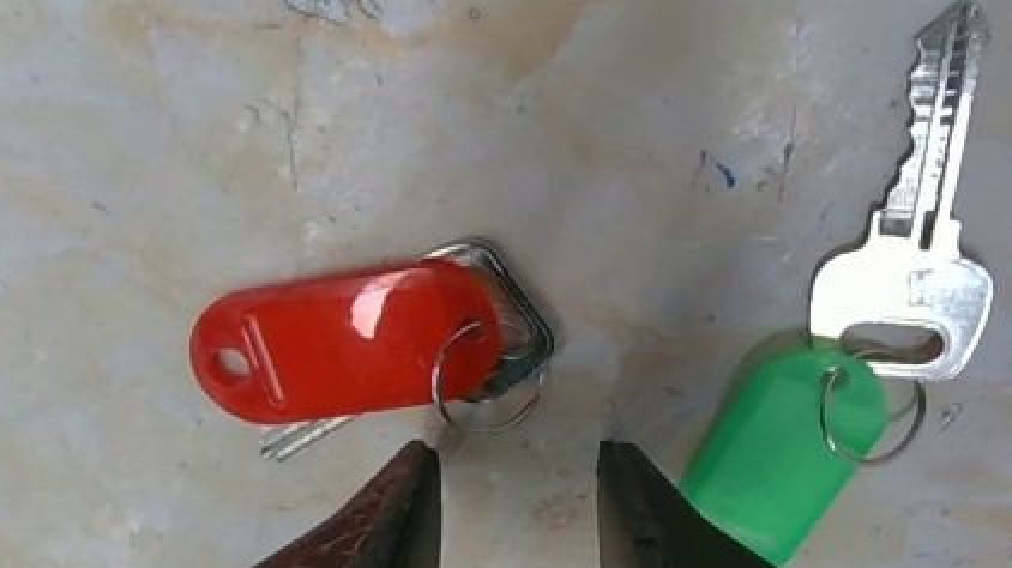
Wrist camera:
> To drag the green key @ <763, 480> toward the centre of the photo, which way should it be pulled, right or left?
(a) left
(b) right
(a)
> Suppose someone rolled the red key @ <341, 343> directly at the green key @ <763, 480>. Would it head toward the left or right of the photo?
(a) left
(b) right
(b)
